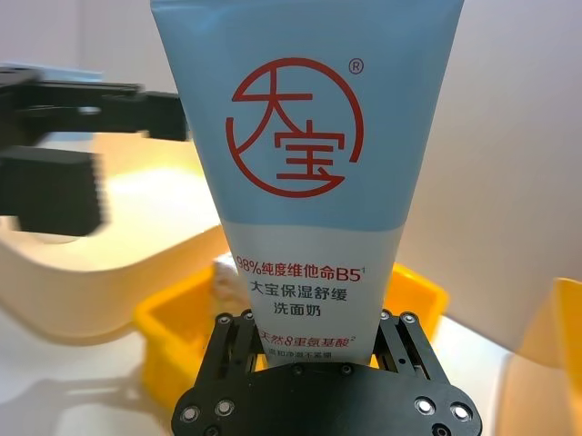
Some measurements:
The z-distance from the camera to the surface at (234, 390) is 12 cm.
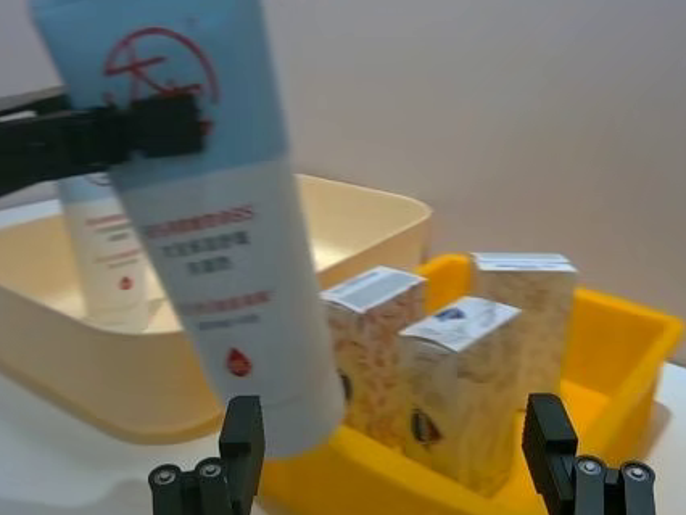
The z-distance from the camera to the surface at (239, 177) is 20 cm.
